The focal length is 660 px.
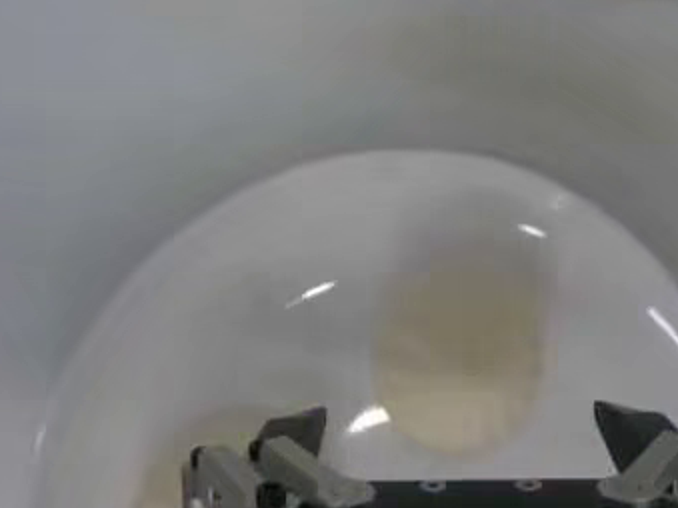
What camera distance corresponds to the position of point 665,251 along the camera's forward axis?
0.315 m

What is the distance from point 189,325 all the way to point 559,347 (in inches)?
6.57

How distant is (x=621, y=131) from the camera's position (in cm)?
31.4

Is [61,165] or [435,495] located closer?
[435,495]

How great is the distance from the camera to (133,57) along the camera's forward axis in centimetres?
29.4

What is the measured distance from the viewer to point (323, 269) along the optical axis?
29.0 cm

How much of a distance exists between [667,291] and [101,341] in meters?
0.248

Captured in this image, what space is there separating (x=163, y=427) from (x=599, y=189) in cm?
22.8

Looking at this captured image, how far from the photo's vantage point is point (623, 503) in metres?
0.140

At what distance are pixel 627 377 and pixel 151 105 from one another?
0.249m

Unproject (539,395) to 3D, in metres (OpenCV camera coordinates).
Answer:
(0.095, 0.067, 0.302)

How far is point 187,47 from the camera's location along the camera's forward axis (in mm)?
296

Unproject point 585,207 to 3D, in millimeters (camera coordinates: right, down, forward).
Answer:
(112, -21, 287)

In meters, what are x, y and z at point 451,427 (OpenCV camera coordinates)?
(0.052, 0.080, 0.299)

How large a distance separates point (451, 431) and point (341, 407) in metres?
0.052

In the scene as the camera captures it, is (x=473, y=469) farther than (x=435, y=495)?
Yes

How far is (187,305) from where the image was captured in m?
0.282

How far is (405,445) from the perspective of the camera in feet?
0.977

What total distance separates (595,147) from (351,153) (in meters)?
0.121

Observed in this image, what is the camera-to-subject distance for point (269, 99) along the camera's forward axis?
299mm

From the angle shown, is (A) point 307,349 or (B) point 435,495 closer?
(B) point 435,495
